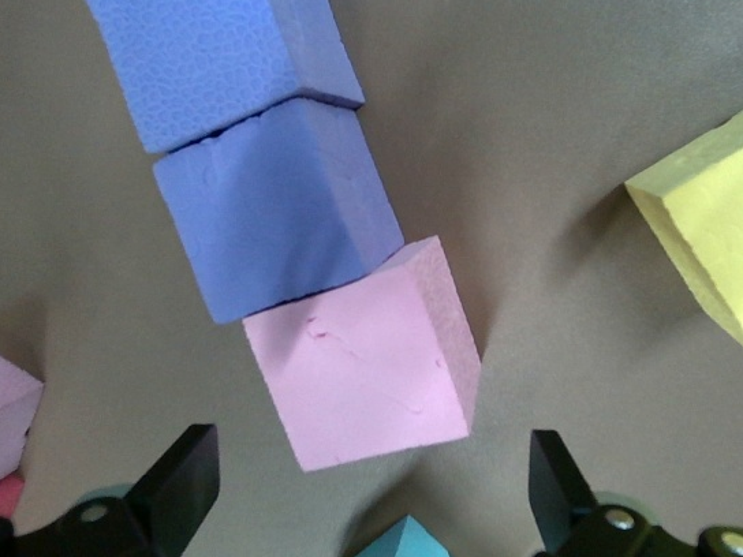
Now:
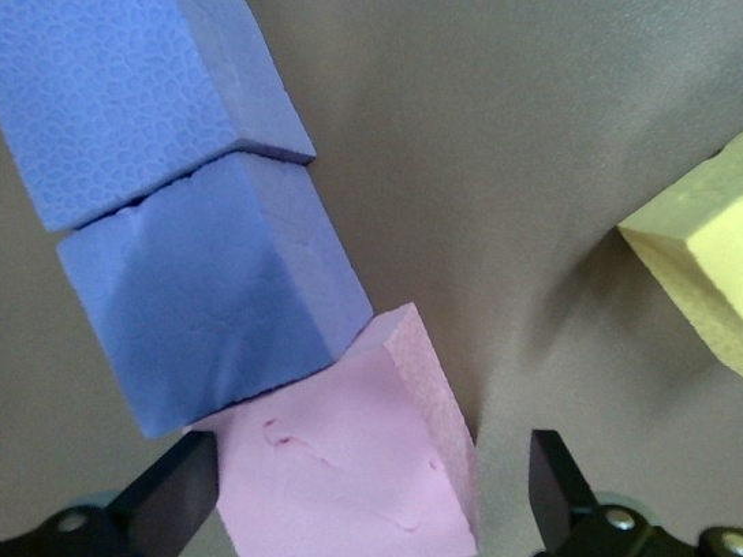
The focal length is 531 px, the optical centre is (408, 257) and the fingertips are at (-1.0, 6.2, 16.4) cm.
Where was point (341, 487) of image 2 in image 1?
[364, 375]
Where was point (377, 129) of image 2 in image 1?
[419, 81]
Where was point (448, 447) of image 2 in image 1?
[453, 353]
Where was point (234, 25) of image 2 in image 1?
out of view
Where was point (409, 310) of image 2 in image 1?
[432, 241]
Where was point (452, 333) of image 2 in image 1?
[470, 264]
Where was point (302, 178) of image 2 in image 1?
[351, 121]
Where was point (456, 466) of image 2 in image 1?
[459, 369]
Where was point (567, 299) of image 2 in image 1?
[574, 243]
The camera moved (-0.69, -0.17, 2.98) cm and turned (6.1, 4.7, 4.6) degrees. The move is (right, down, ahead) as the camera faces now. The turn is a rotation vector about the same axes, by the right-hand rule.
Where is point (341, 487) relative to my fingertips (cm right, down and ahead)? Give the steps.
In image 1: (364, 375)
Lens distortion: small
Corrected for the turn = (364, 375) rotated by (-6.1, -4.7, -4.6) degrees = (330, 443)
Shift in y = 443 − 487 = -44 px
Pixels from centre = 443 − 257 = 186 px
Depth = (focal length × move down − pixels from centre × move ahead) / shift = (531 × (-0.17) − 186 × 2.98) / (-44) = (-90.27 − 554.28) / (-44) = -644.55 / (-44) = 14.6 cm
Right of the camera = (x − centre x) × depth / focal length = (341 − 408) × 14.6 / 531 = -1.8 cm
Down from the camera = (y − centre y) × depth / focal length = (487 − 257) × 14.6 / 531 = 6.3 cm
Offset = (right, down, depth) − fingertips = (-1.8, 6.3, 14.6) − (-1.0, 6.2, 16.4) = (-0.8, 0.1, -1.8) cm
Between the fingers? yes
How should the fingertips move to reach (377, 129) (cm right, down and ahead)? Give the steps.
In image 1: (419, 81)
Lens distortion: small
Corrected for the turn = (419, 81) rotated by (-6.1, -4.7, -4.6) degrees = (364, 143)
Shift in y = 143 − 129 = 14 px
Pixels from centre = 143 − 257 = -114 px
Depth = (focal length × move down − pixels from centre × move ahead) / shift = (531 × (-0.17) − (-114) × 2.98) / 14 = (-90.27 − (-339.72)) / 14 = 249.45 / 14 = 17.8 cm
Right of the camera = (x − centre x) × depth / focal length = (377 − 408) × 17.8 / 531 = -1.0 cm
Down from the camera = (y − centre y) × depth / focal length = (129 − 257) × 17.8 / 531 = -4.3 cm
Offset = (right, down, depth) − fingertips = (-1.0, -4.3, 17.8) − (-1.0, 6.2, 16.4) = (0.0, -10.5, 1.4) cm
Between the fingers? no
